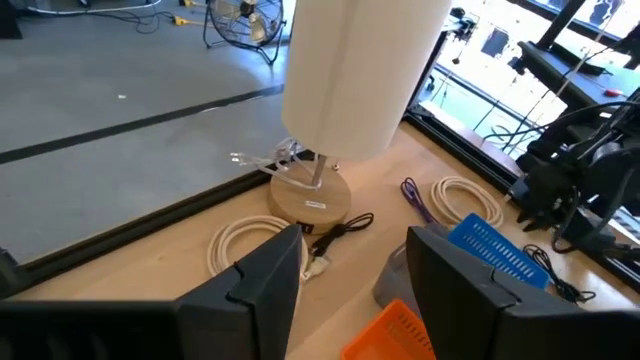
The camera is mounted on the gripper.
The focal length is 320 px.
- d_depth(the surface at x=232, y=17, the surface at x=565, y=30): 1.58 meters
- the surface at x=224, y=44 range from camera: 2.66 meters
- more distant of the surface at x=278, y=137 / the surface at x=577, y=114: the surface at x=278, y=137
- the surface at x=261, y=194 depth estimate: 0.55 meters
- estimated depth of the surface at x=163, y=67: 2.21 meters
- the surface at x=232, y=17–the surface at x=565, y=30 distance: 2.44 meters
